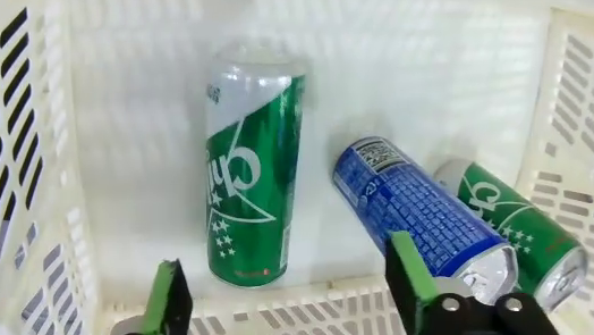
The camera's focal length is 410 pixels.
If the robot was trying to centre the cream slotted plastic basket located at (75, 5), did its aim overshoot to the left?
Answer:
no
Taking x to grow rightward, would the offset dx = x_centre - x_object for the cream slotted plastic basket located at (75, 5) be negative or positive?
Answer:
positive
